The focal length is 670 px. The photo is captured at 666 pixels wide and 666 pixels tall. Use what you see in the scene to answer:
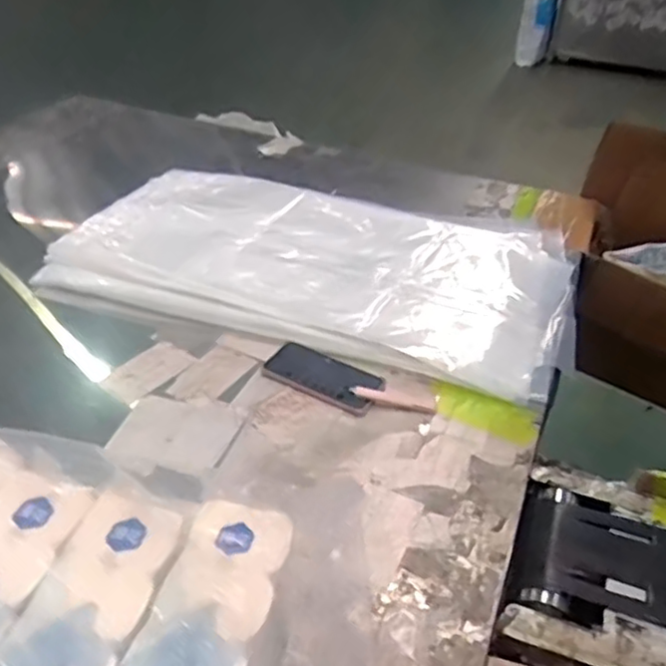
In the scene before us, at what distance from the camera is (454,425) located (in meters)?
0.876

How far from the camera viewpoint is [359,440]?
2.813 ft

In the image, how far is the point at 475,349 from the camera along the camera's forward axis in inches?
38.43

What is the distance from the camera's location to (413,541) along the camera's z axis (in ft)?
2.432

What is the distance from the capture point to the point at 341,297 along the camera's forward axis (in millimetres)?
1082

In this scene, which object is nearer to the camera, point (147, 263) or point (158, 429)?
point (158, 429)

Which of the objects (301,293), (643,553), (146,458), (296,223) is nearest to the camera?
(643,553)

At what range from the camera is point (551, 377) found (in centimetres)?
98.7

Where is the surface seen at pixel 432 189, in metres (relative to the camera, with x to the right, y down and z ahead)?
(0.211, -0.305, 1.431)

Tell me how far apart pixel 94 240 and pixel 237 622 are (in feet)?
2.646

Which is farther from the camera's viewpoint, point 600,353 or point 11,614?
point 600,353

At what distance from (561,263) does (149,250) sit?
0.732 m

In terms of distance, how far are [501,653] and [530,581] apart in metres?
0.099

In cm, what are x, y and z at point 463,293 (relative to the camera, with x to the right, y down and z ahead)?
(21.4, -6.5, 110.3)

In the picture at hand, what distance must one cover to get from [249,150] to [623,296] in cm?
86.2

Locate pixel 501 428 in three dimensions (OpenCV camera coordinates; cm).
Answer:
(22.4, 12.6, 89.1)

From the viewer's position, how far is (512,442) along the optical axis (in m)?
0.880

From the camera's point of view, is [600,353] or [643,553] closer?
[643,553]

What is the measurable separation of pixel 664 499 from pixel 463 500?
9.34 inches

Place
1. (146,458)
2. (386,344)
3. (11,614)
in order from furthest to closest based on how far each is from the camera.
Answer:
(386,344), (146,458), (11,614)

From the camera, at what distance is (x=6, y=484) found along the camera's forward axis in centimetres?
61.8

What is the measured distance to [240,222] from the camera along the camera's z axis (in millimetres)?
1220

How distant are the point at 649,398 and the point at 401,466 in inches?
31.34
